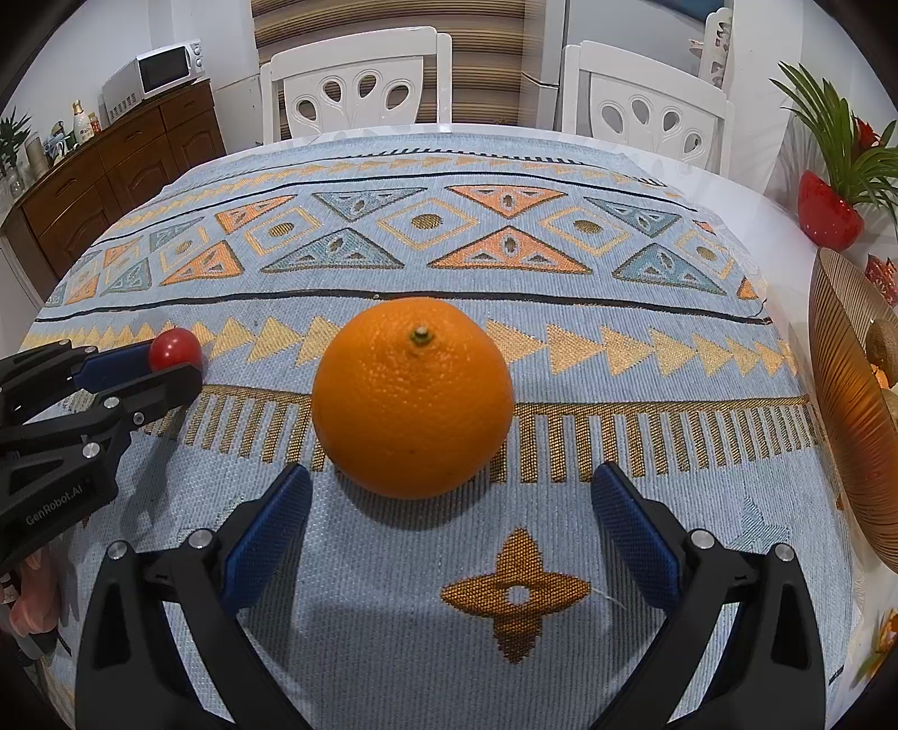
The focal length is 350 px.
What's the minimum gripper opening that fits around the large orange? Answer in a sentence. The breadth of the large orange is about 5.2cm.
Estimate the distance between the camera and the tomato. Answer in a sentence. In camera coordinates, the tomato has a depth of 11.7cm.
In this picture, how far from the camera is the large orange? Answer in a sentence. The depth of the large orange is 7.6cm.
